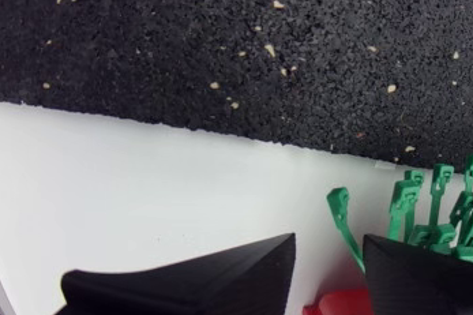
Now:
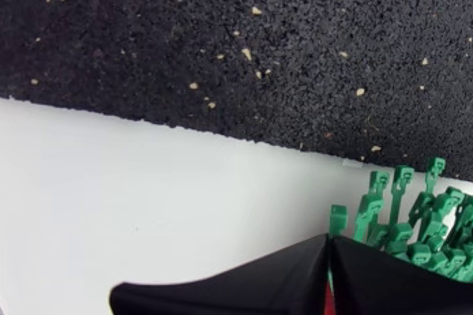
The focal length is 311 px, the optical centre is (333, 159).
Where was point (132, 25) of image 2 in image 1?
[147, 23]
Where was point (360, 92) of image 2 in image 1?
[391, 88]
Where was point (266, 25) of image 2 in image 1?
[289, 19]
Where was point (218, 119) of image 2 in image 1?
[242, 120]
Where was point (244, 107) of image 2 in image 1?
[270, 106]
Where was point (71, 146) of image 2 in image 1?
[86, 153]
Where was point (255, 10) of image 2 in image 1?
[277, 3]
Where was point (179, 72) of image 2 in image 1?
[198, 72]
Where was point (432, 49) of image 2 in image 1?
[463, 42]
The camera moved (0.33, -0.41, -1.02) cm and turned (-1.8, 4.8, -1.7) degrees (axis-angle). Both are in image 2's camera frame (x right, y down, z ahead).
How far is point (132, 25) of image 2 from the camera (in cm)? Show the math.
Match in image 1: (147, 23)
Lens distortion: too large to triangulate
Depth ≈ 10.6 cm
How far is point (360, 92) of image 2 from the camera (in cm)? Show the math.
Match in image 1: (391, 88)
Lens distortion: small
With the camera's turn undone = (391, 88) rotated by (1.8, -4.8, 1.7) degrees = (367, 80)
Parallax in y = 80 − 92 = -12 px
Pixels from centre = 80 − 159 = -79 px
Depth = (focal length × move down − pixels from centre × move ahead) ÷ parallax = (311 × (-0.41) − (-79) × (-1.02)) ÷ (-12) = (-127.51 − 80.58) ÷ (-12) = -208.09 ÷ (-12) = 17.3 cm
